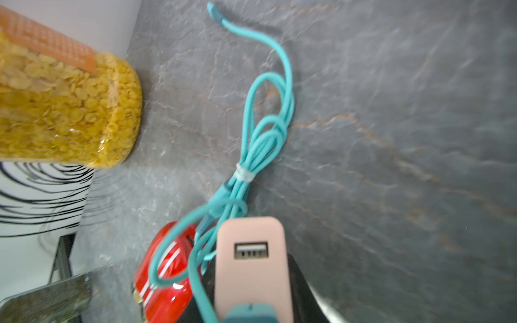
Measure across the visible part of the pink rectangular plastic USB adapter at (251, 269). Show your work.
Real size: about 2.6 cm
Edges: (215, 269), (288, 269)
Size in the image = 288 - 215 = 73 px
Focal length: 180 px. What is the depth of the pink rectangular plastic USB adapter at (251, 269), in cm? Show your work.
Distance from the camera = focal length * real size / size in the image = 180 * 2.6 / 73 = 6.4 cm
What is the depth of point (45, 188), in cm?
33.2
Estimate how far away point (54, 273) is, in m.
0.393
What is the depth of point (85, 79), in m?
0.176
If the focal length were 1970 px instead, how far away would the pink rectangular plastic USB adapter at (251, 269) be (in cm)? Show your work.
Distance from the camera = focal length * real size / size in the image = 1970 * 2.6 / 73 = 70.2 cm
